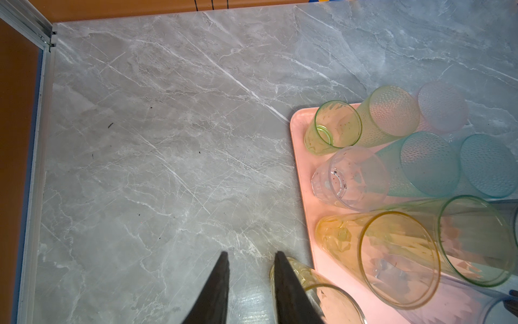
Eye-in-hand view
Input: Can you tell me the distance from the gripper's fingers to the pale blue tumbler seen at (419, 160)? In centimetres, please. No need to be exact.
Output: About 25 centimetres
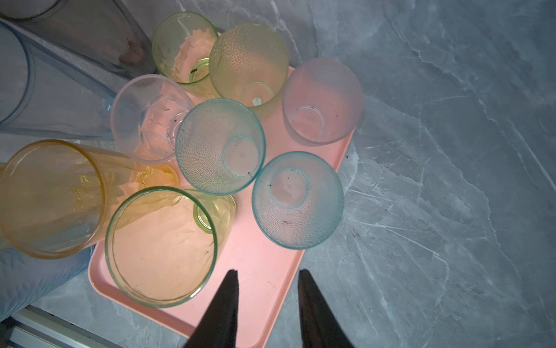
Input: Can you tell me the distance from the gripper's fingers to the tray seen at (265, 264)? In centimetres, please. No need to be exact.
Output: About 20 centimetres
